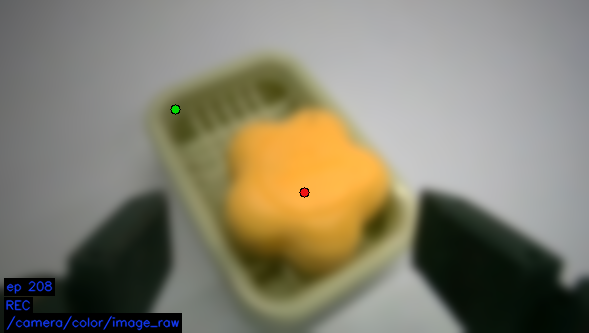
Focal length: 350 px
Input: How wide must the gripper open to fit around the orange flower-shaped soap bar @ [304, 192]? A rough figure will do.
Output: 6 cm
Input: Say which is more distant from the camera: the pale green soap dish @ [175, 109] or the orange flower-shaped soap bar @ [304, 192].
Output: the pale green soap dish
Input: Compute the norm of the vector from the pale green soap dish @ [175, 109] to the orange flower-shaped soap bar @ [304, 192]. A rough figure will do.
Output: 8 cm
